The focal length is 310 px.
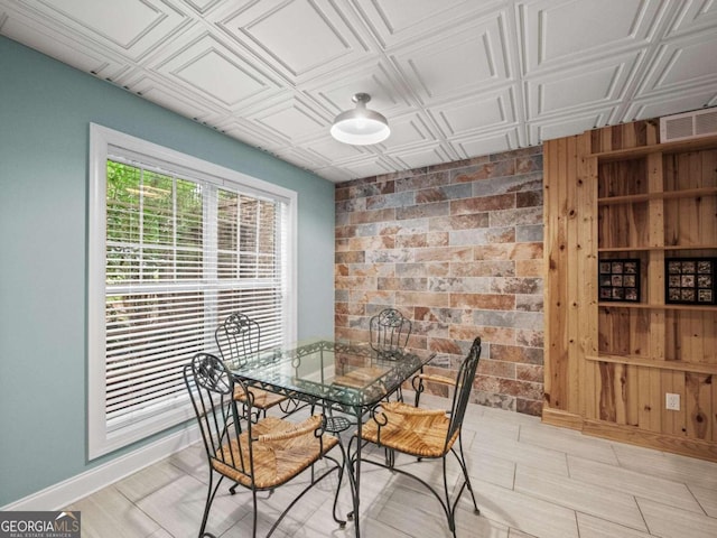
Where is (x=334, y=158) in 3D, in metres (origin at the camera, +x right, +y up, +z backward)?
(-0.27, 1.24, -3.47)

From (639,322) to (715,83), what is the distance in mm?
1847

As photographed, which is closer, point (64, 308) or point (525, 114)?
point (64, 308)

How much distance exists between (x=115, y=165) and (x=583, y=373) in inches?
165

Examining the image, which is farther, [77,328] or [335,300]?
[335,300]

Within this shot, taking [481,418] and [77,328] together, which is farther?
[481,418]

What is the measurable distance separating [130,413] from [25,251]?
125cm

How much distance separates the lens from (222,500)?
1922 millimetres

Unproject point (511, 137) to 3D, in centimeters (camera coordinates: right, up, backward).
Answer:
(145, 125, -292)

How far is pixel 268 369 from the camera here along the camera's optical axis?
2154 millimetres

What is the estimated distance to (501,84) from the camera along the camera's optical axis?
2.11 m

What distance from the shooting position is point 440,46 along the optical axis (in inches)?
68.9

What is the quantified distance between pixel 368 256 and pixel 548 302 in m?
2.14

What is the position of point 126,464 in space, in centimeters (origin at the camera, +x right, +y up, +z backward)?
(-161, -135, -213)

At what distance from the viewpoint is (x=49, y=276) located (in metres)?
1.84

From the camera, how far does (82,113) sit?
197 cm

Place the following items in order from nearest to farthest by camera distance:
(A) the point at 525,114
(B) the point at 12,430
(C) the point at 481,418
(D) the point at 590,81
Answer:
(B) the point at 12,430, (D) the point at 590,81, (A) the point at 525,114, (C) the point at 481,418

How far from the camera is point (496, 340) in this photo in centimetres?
328

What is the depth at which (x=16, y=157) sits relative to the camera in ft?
5.66

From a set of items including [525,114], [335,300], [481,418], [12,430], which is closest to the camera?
[12,430]

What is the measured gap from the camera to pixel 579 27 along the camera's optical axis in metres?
1.62

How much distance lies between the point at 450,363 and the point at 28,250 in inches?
143

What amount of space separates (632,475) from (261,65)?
373cm
